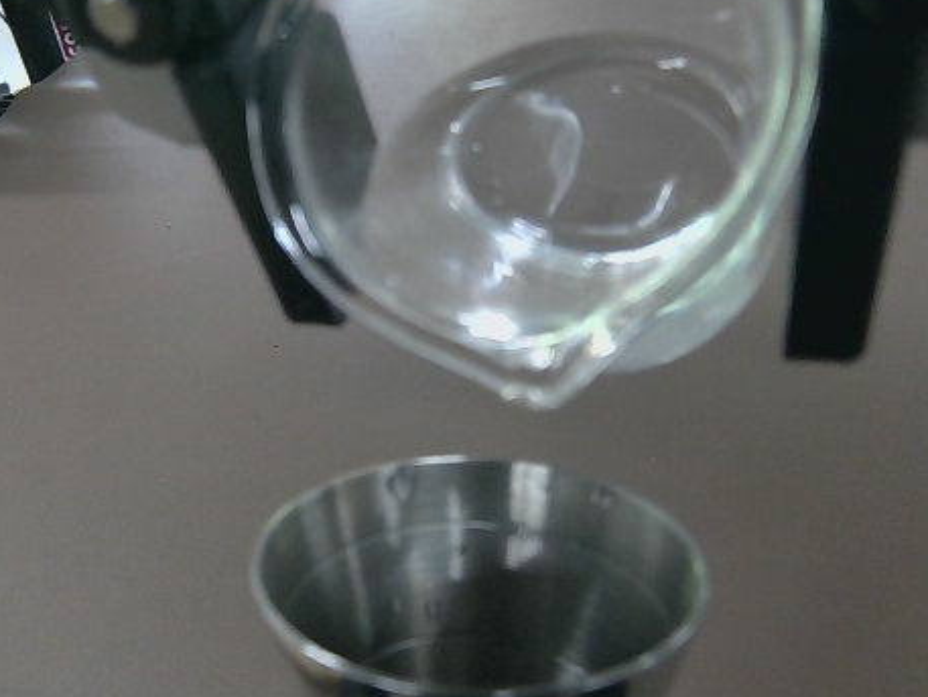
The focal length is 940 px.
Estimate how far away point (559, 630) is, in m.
0.115
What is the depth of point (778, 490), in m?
0.368
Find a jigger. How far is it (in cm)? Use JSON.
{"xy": [478, 594], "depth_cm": 11.8}
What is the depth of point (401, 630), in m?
0.116
